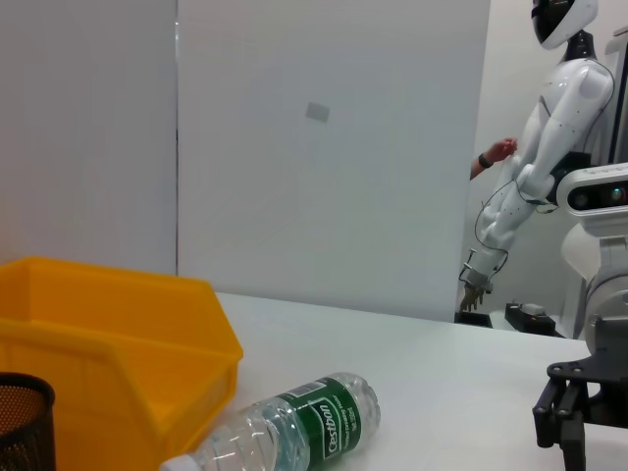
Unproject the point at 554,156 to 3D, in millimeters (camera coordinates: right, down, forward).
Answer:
(734, -244, 1793)

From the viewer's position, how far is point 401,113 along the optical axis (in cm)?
76.4

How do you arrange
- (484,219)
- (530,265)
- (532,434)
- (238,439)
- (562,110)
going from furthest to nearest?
(530,265), (484,219), (562,110), (532,434), (238,439)

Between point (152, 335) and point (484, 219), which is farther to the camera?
point (484, 219)

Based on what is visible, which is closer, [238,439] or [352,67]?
[238,439]

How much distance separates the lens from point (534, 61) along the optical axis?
2383mm

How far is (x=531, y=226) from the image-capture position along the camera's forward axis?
97.73 inches

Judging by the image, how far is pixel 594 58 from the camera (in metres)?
1.86

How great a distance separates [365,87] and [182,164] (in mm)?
273

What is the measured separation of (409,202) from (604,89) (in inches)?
47.91

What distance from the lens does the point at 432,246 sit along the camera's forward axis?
79.4 cm

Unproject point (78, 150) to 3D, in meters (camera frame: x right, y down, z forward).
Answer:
(-0.237, -0.091, 0.626)

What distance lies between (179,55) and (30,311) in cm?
40.0

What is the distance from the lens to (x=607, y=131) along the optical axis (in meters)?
1.88

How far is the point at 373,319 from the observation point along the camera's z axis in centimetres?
79.0

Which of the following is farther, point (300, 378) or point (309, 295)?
point (309, 295)

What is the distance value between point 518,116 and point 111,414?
7.670 ft

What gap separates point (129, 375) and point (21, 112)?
0.931 ft

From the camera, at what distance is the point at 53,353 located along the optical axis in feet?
1.34

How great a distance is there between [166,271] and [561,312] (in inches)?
73.14

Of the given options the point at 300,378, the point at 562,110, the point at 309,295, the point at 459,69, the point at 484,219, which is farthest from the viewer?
the point at 484,219

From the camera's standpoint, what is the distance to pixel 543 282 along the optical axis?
2.51 metres

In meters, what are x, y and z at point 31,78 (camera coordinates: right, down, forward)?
(-0.250, -0.146, 0.548)
